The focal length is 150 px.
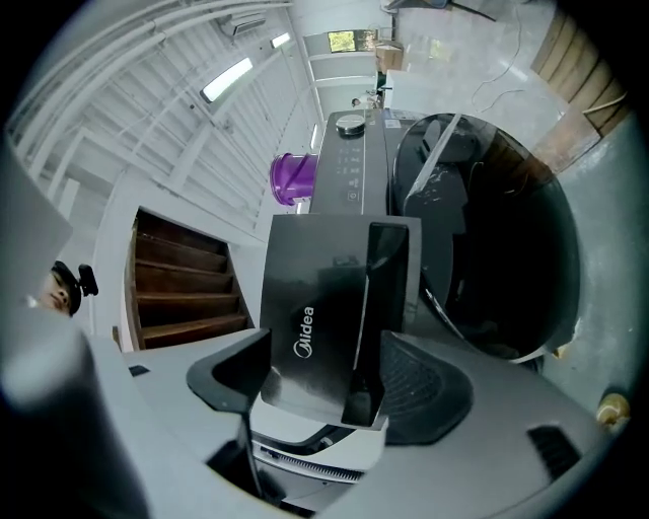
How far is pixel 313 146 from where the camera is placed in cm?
388.0

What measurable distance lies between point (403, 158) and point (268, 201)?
10.110ft

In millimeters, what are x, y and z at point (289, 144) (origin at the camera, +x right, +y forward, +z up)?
(-882, 3134, 2799)

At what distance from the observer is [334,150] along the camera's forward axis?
0.918 feet

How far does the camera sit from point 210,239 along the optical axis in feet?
5.571

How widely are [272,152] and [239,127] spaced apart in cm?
100.6

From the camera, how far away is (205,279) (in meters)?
1.384

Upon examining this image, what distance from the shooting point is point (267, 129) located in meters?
2.342

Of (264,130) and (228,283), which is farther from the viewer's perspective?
(264,130)

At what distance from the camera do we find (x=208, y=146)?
139.1 centimetres

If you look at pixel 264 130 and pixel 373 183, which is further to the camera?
pixel 264 130

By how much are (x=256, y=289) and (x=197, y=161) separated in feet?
5.692

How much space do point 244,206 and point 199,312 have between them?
180.7cm

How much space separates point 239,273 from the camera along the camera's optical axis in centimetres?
184.8

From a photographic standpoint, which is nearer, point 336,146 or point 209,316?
point 336,146

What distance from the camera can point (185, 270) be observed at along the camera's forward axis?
114.3 centimetres

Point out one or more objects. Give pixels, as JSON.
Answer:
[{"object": "glossy black-fronted detergent drawer", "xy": [315, 295]}]

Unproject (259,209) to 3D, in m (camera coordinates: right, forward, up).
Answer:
(-1.261, 2.682, 0.969)
